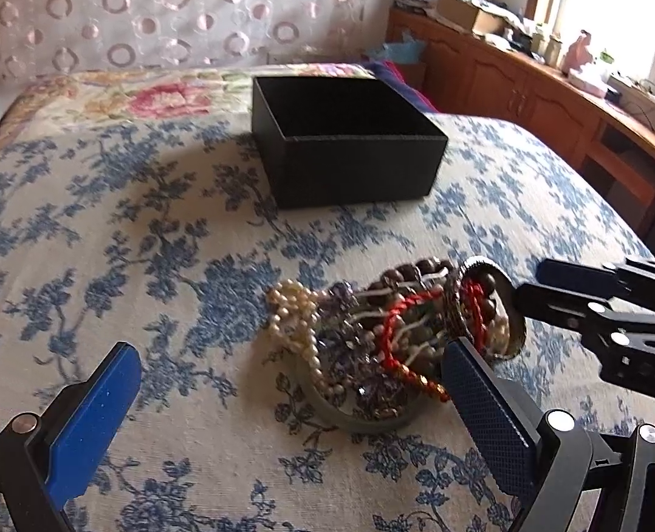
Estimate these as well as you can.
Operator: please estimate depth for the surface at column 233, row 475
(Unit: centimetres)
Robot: 14
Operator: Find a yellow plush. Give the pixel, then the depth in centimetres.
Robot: Yellow plush not visible.
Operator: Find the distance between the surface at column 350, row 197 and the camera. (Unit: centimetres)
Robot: 27
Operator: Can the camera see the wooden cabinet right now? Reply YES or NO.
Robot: YES.
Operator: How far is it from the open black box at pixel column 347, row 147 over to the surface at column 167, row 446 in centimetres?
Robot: 20
